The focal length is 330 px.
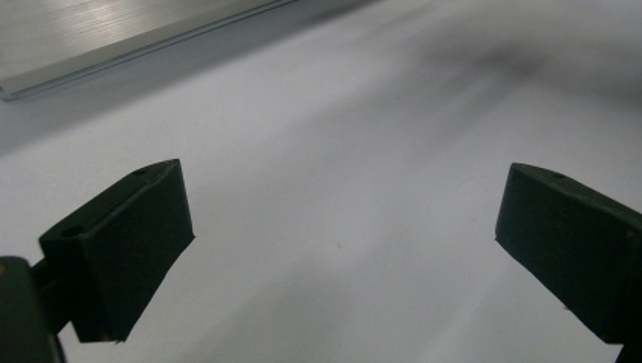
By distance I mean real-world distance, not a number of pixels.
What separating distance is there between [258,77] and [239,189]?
94 mm

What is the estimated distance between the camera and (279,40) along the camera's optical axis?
25.3 cm

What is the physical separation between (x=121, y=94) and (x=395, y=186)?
178 millimetres

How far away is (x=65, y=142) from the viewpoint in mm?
180

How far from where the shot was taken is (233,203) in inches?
6.38

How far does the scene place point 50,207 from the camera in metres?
0.155

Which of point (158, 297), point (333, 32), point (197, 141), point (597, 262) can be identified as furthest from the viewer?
point (333, 32)

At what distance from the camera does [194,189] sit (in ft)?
0.544

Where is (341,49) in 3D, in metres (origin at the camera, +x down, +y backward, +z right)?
(-0.101, -0.250, 0.015)

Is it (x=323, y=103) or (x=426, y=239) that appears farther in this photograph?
(x=323, y=103)

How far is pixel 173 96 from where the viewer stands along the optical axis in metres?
0.208

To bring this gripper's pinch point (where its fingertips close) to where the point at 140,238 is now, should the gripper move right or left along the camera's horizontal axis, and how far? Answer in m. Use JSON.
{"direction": "left", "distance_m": 0.050}

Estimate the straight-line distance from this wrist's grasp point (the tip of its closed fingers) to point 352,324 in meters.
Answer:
0.058

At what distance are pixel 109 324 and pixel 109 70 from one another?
8.41 inches

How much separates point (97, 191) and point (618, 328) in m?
0.197

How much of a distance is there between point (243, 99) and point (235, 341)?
143mm

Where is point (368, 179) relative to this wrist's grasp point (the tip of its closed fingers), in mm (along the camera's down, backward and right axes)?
(-3, -64, 15)

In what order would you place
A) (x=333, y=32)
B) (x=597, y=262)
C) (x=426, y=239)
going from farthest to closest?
(x=333, y=32) > (x=426, y=239) > (x=597, y=262)

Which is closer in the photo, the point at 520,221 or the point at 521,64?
the point at 520,221

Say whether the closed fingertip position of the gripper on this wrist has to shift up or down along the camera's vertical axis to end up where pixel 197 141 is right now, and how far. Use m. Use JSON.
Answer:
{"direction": "up", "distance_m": 0.025}

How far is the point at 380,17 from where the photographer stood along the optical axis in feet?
0.928

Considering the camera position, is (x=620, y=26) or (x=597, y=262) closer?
(x=597, y=262)

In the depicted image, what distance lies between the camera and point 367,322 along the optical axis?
13.1 cm

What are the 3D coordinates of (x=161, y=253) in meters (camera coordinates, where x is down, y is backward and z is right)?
(0.017, -0.080, -0.039)

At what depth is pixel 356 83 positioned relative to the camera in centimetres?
22.5

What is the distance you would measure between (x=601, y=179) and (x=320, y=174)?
0.521ft

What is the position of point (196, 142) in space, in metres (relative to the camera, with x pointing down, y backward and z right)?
(-0.022, -0.185, -0.070)
